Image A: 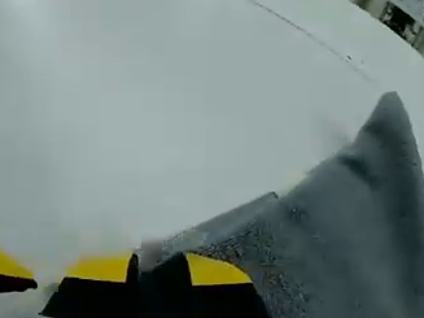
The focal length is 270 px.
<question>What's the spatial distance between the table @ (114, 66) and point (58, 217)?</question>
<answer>154 millimetres</answer>
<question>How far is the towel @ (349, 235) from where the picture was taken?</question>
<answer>178 millimetres</answer>
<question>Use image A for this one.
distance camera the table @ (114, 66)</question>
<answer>234 millimetres</answer>
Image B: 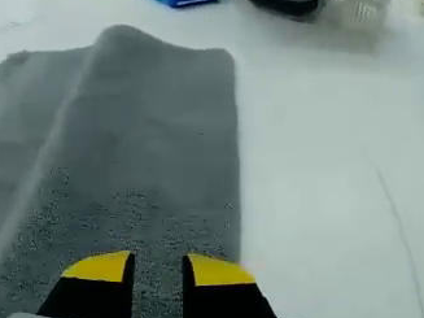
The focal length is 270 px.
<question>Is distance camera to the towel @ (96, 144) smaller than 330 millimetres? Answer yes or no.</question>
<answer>yes</answer>
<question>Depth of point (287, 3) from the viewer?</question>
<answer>389 millimetres</answer>
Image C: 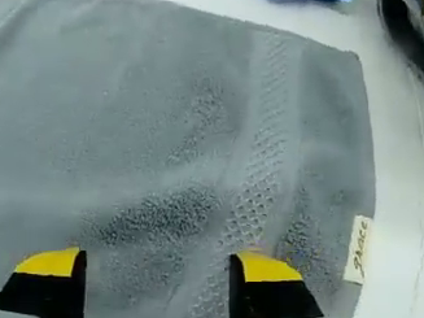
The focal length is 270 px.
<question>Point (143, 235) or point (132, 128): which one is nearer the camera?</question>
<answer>point (143, 235)</answer>
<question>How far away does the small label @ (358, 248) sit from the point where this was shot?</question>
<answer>142 millimetres</answer>
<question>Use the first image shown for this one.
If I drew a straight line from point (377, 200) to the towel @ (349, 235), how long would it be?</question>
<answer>47 millimetres</answer>
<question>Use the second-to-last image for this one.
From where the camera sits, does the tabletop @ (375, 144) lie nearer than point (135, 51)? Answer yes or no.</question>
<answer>yes</answer>
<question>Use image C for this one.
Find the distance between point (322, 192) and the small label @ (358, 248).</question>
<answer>42 millimetres</answer>
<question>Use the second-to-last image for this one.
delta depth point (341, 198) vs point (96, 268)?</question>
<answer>108 millimetres</answer>
